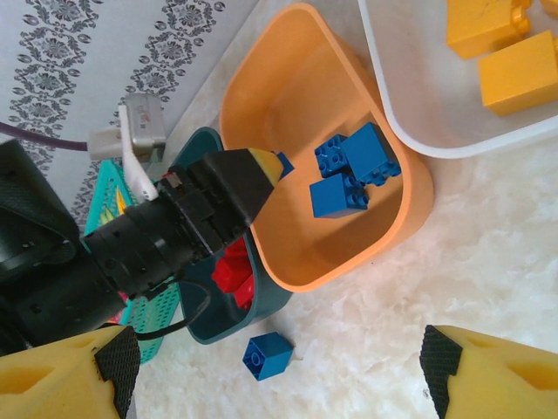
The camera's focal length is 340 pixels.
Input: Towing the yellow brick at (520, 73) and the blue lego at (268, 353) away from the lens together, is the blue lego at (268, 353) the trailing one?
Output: no
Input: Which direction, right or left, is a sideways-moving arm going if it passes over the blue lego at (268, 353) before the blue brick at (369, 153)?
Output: right
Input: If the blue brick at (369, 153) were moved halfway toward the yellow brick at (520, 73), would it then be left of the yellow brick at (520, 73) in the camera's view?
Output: yes
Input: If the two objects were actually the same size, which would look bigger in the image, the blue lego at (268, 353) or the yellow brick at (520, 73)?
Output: the yellow brick
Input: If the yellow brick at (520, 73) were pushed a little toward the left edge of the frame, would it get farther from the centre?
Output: no
